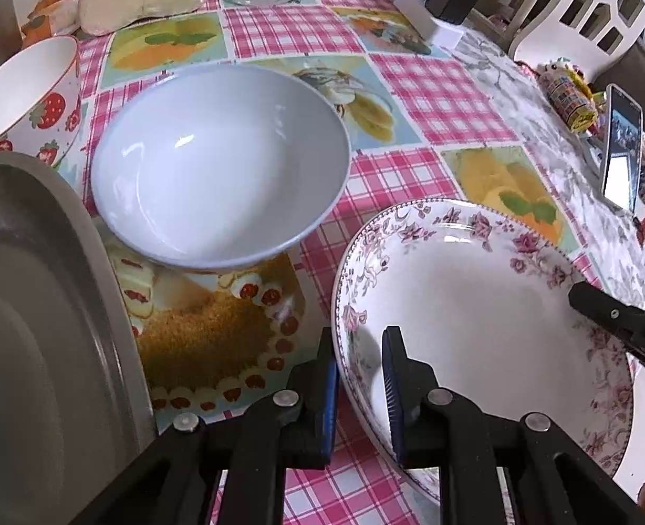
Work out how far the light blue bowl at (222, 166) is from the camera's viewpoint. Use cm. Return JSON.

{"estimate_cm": 16.2}

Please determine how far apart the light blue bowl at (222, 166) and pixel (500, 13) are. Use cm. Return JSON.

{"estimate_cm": 78.4}

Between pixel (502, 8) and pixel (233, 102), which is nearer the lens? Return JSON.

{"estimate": "pixel (233, 102)"}

